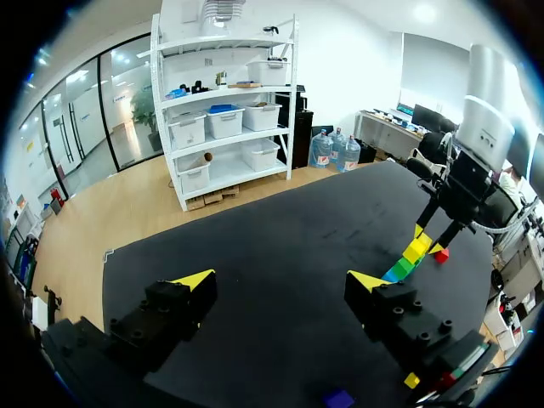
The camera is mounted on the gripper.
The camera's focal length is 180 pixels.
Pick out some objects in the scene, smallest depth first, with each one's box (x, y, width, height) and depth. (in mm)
white plastic bin: [168, 112, 39, 37], 1105 mm
white plastic bin: [247, 60, 44, 26], 1115 mm
white storage shelf: [170, 128, 120, 31], 1239 mm
white plastic bin: [207, 108, 38, 31], 1241 mm
white plastic bin: [176, 154, 34, 40], 1358 mm
white plastic bin: [242, 104, 39, 27], 1392 mm
white plastic bin: [241, 139, 39, 33], 1602 mm
large water bottle: [337, 135, 23, 38], 1928 mm
large water bottle: [331, 128, 17, 35], 1962 mm
large water bottle: [309, 129, 23, 39], 1965 mm
white desk: [355, 111, 67, 49], 2465 mm

